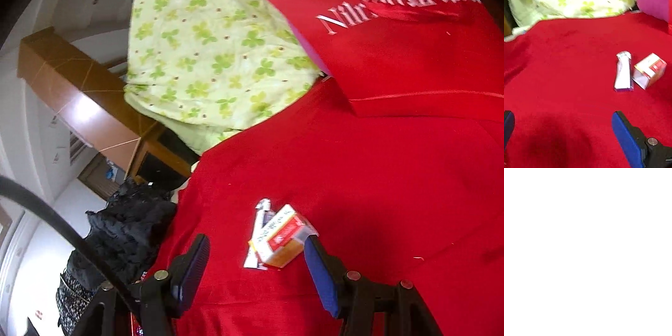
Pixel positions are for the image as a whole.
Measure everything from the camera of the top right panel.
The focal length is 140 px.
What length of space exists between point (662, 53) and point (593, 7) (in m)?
0.601

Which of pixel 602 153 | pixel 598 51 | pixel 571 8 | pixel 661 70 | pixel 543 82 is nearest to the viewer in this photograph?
pixel 602 153

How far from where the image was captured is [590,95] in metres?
0.392

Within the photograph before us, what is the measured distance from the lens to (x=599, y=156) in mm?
274

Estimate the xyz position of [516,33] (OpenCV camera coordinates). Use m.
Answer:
(-0.473, -0.340, 0.830)

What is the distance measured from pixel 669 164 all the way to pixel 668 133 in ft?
0.771

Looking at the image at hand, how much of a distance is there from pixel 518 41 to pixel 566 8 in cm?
39.7

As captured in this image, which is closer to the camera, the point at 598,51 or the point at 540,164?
the point at 540,164

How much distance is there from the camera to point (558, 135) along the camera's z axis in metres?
0.325

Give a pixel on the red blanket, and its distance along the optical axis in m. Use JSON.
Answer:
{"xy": [574, 91], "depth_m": 0.417}

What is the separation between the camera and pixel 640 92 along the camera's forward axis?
35.0 centimetres

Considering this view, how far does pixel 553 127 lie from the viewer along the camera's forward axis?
1.129 ft

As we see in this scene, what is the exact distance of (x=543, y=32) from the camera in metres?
0.667

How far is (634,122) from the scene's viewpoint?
302 mm

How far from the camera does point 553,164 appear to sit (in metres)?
0.278

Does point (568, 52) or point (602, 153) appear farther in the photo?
point (568, 52)

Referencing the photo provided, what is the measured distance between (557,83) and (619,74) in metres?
0.199

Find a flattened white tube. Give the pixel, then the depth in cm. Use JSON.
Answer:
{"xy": [623, 71], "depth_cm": 38.5}

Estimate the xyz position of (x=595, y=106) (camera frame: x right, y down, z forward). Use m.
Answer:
(0.020, 0.057, 0.363)
